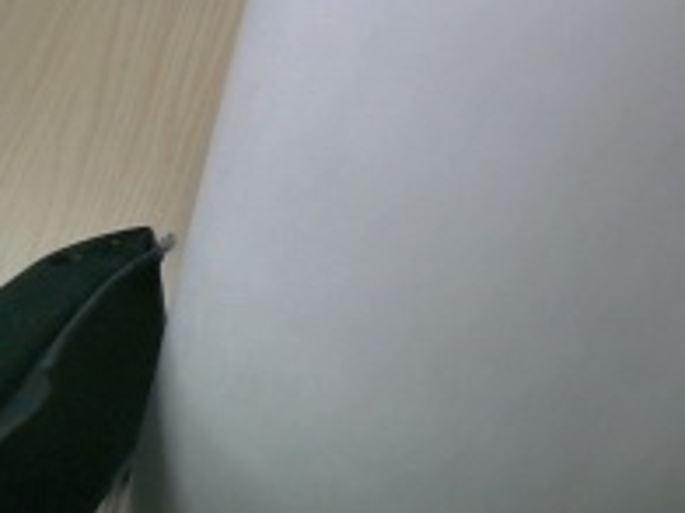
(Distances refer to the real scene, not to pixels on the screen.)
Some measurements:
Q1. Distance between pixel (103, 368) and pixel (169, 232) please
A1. About 20.7 centimetres

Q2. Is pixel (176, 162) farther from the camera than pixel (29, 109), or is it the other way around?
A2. Pixel (29, 109)

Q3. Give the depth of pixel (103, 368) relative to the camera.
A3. About 7.9 centimetres

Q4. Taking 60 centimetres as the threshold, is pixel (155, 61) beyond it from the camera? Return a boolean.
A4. False

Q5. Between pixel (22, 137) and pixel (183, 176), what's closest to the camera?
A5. Pixel (183, 176)

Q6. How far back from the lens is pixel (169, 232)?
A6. About 28.1 centimetres

